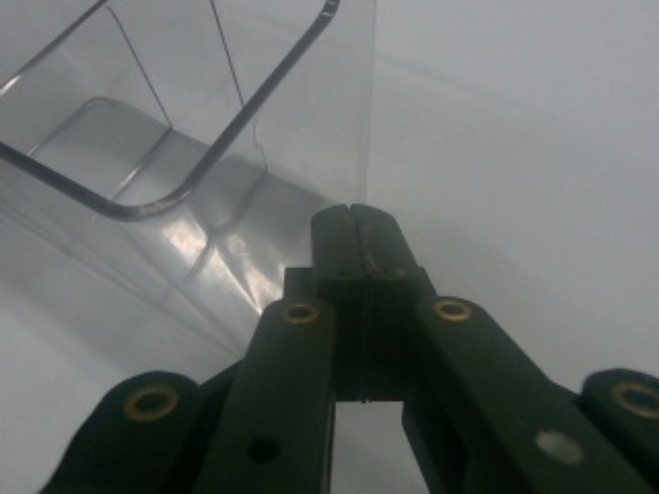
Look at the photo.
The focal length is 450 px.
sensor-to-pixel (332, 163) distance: 16cm
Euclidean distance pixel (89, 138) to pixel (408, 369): 16cm
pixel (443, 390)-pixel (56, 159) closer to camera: pixel (443, 390)
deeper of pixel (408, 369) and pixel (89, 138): pixel (89, 138)
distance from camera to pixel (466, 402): 6cm
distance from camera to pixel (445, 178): 16cm
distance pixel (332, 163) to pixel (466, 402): 11cm
